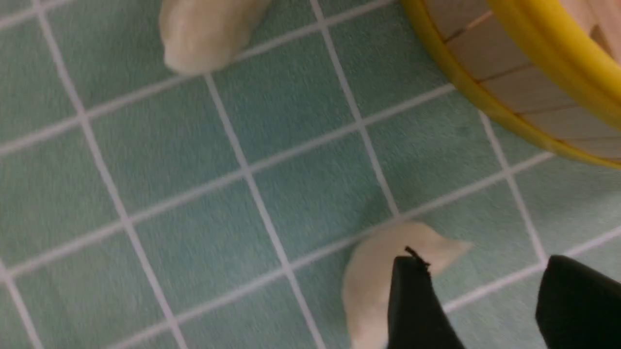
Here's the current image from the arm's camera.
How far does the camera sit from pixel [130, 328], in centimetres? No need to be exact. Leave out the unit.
18
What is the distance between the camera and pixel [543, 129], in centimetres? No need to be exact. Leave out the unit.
17
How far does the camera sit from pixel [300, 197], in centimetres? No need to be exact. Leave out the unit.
18
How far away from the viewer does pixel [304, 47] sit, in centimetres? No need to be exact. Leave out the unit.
18
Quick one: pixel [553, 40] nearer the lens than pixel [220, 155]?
Yes
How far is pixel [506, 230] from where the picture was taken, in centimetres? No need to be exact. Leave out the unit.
19
